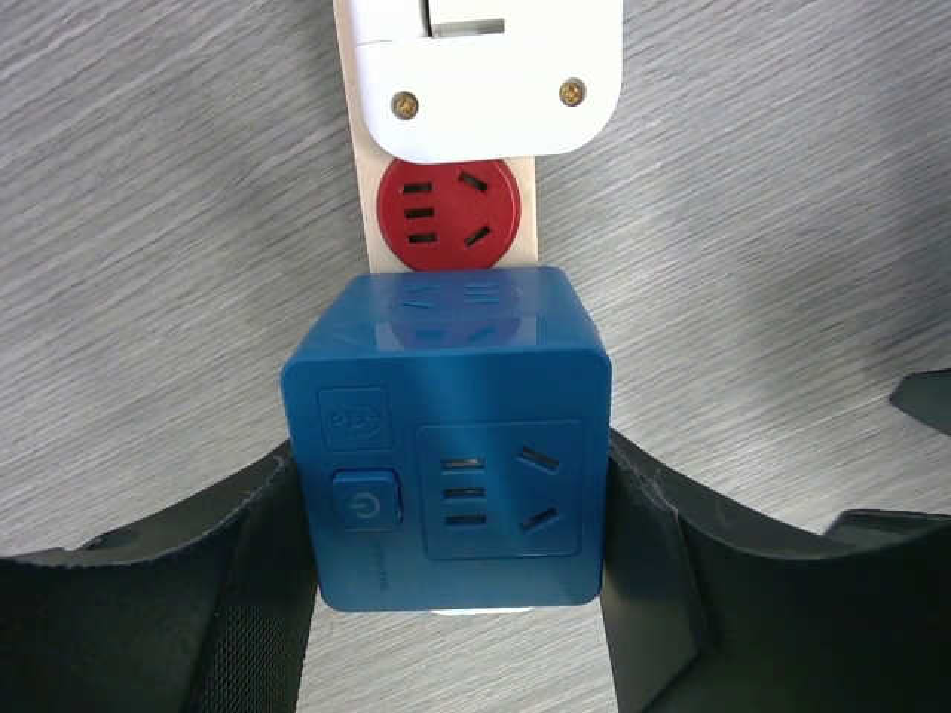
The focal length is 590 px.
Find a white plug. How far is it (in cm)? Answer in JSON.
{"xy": [467, 80], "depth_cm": 12.4}
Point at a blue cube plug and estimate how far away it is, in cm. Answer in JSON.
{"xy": [448, 394], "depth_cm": 10.4}
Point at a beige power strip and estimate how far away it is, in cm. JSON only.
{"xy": [372, 159], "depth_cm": 14.7}
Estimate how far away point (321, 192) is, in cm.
17.5
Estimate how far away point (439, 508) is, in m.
0.112
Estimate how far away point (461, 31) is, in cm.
12.3
